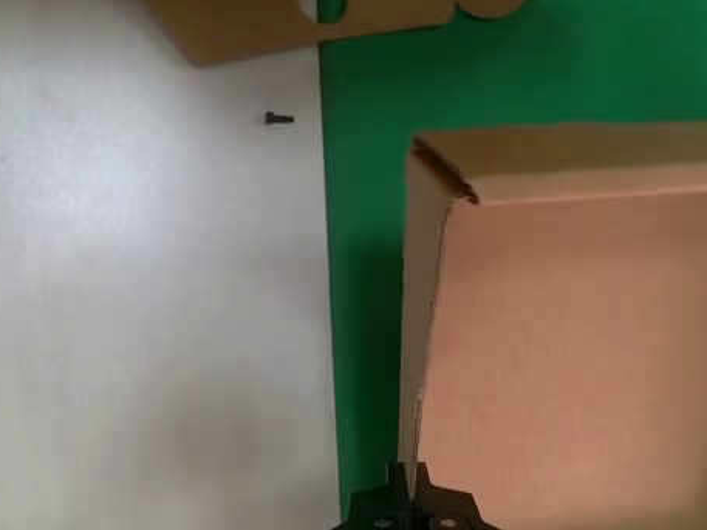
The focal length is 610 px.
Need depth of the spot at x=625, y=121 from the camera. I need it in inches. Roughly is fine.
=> Depth: 13 in.
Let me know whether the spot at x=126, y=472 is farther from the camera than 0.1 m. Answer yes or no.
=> yes
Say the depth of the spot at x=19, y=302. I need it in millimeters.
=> 243 mm, roughly.
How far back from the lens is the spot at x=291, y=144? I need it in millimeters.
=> Its depth is about 278 mm.
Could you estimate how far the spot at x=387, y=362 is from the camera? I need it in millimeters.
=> 284 mm.
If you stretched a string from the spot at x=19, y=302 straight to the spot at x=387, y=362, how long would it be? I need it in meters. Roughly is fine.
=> Approximately 0.16 m.
